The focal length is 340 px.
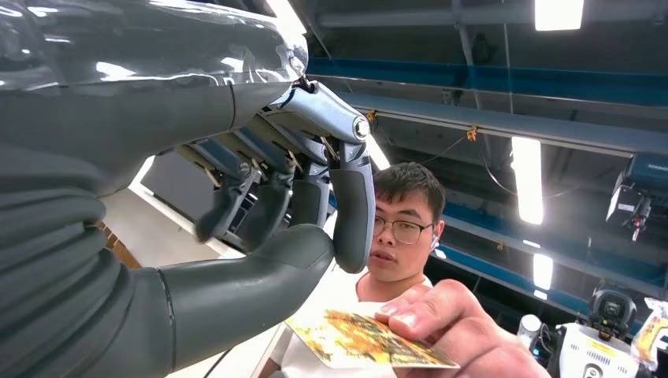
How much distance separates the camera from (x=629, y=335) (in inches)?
61.59
